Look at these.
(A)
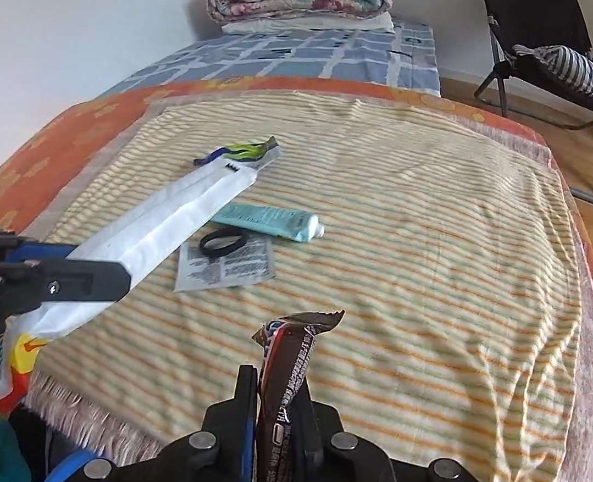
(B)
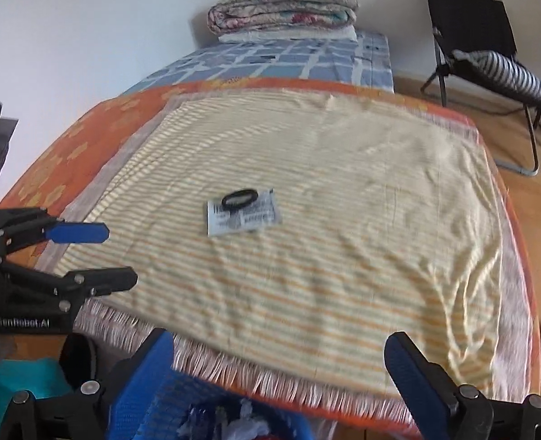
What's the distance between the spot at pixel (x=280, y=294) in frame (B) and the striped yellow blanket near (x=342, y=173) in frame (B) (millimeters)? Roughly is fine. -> About 184 millimeters
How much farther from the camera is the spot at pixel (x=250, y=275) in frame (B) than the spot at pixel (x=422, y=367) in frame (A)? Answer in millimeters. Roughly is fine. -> 58 millimeters
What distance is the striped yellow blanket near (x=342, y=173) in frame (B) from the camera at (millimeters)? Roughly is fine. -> About 346 millimeters
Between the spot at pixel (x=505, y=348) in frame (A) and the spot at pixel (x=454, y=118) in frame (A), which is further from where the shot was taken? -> The spot at pixel (x=454, y=118) in frame (A)
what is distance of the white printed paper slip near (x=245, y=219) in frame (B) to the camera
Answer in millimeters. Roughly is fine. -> About 301 millimeters
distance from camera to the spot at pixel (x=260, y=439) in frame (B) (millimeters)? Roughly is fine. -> About 344 millimeters
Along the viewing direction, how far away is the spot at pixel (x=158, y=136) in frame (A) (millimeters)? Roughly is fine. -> About 447 millimeters
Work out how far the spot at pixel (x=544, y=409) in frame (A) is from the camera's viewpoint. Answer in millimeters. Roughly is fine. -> About 167 millimeters
